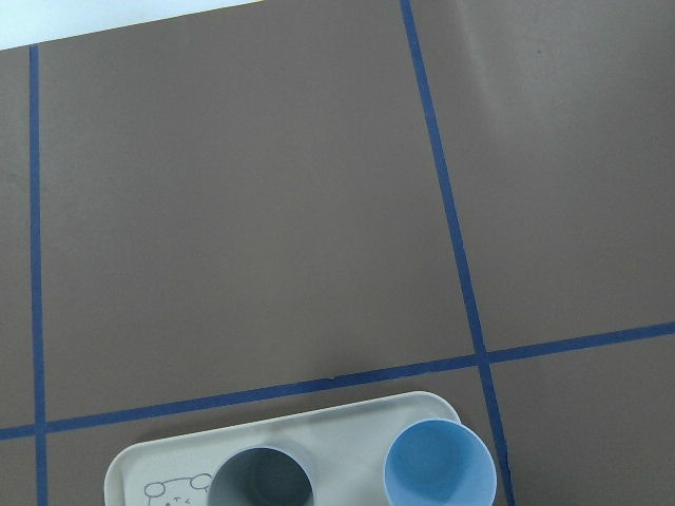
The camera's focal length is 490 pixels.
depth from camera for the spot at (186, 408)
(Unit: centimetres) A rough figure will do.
Around 44 centimeters.
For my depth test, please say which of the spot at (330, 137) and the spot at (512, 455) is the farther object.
The spot at (330, 137).
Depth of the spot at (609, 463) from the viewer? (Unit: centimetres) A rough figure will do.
Around 41 centimeters.
